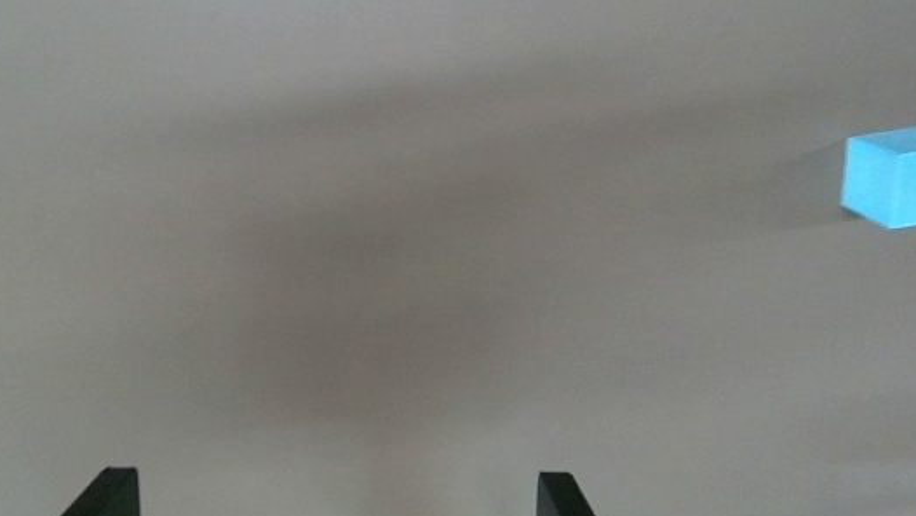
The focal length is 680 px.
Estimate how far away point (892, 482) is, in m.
0.667
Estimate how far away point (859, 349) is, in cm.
61.2
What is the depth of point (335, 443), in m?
0.635
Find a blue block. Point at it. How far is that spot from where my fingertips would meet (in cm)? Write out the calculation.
Where the fingertips would meet: pixel (340, 484), depth ≈ 16.4 cm
Blue block: pixel (890, 164), depth ≈ 51.2 cm
Ahead = object depth - fingertip depth = 51.2 - 16.4 = 34.8 cm
Right of the fingertips ≈ 39.9 cm
Down from the fingertips ≈ -11.1 cm
Total distance = √(ahead² + right² + down²) = √(34.8² + 39.9² + (-11.1)²) = 54.1 cm
